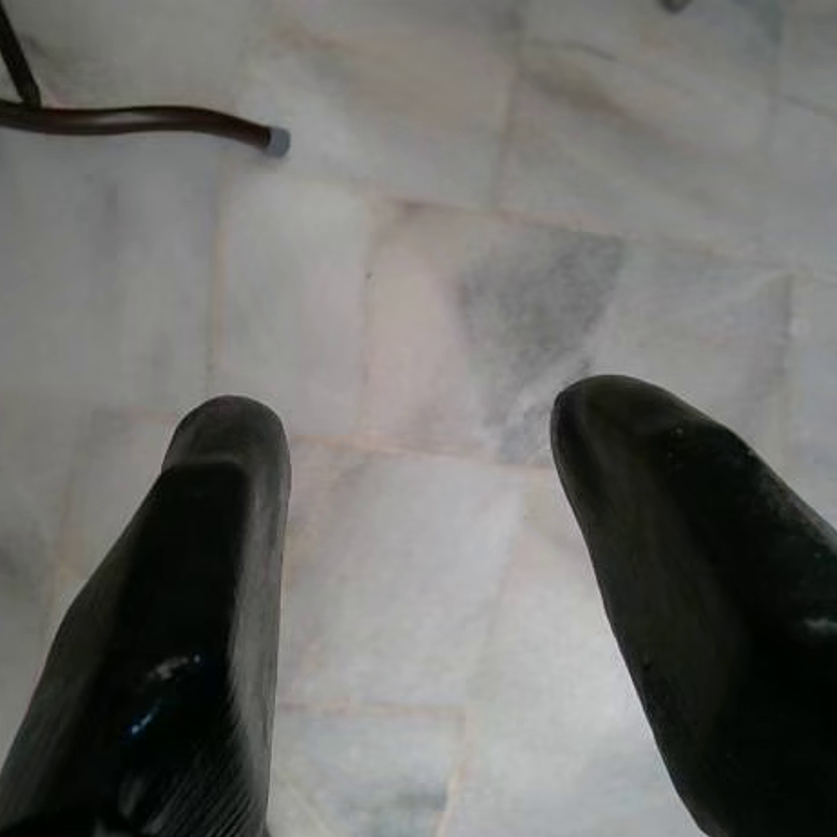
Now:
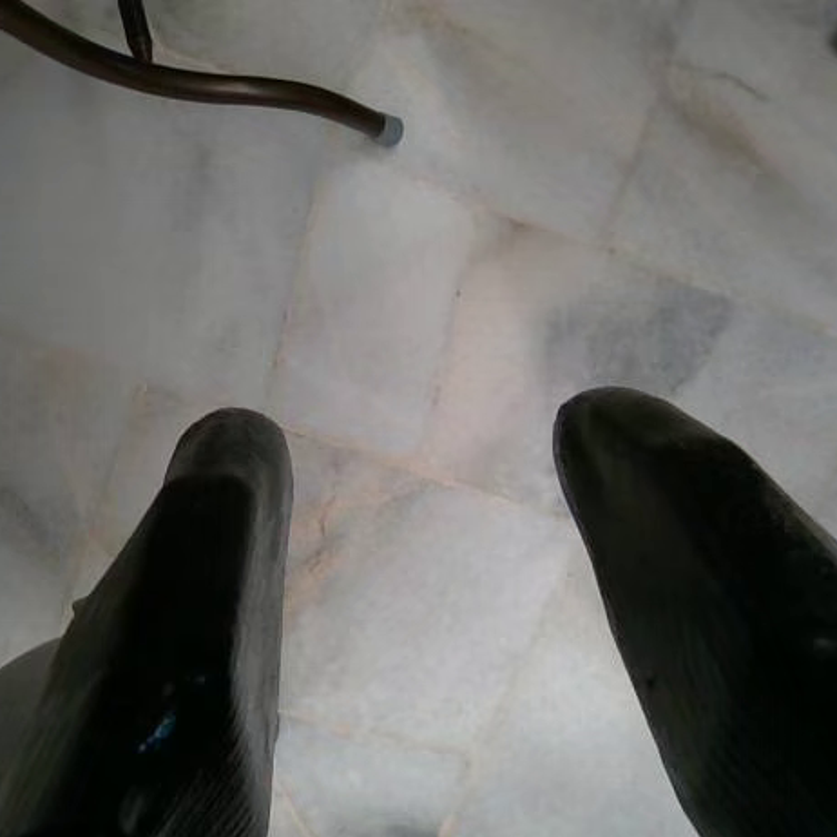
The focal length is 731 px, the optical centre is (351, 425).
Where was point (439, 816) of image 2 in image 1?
[444, 776]
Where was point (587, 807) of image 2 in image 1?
[588, 739]
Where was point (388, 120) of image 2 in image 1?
[274, 131]
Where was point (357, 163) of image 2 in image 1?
[253, 175]
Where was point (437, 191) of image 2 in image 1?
[332, 187]
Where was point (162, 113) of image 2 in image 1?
[67, 161]
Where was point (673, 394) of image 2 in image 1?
[588, 334]
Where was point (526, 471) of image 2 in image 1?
[464, 427]
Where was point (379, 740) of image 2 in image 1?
[372, 709]
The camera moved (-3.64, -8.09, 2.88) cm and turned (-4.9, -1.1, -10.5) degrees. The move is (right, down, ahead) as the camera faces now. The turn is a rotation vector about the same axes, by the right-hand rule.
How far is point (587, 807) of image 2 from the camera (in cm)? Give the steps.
In image 1: (588, 739)
Lens distortion: small
Without the rotation = (588, 739) rotated by (4.9, 1.1, 10.5) degrees = (541, 707)
Shift in y = 707 − 807 = -100 px
Pixels from centre = 707 − 425 = 282 px
Depth = (focal length × move down − pixels from centre × move ahead) / shift = (731 × (-8.09) − 282 × 2.88) / (-100) = (-5913.79 − 812.16) / (-100) = -6725.95 / (-100) = 67.3 cm
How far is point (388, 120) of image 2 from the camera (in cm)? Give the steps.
In image 1: (274, 131)
Lens distortion: small
Without the rotation = (274, 131) rotated by (4.9, 1.1, 10.5) degrees = (348, 48)
Shift in y = 48 − 120 = -72 px
Pixels from centre = 48 − 425 = -377 px
Depth = (focal length × move down − pixels from centre × move ahead) / shift = (731 × (-8.09) − (-377) × 2.88) / (-72) = (-5913.79 − (-1085.76)) / (-72) = -4828.03 / (-72) = 67.1 cm
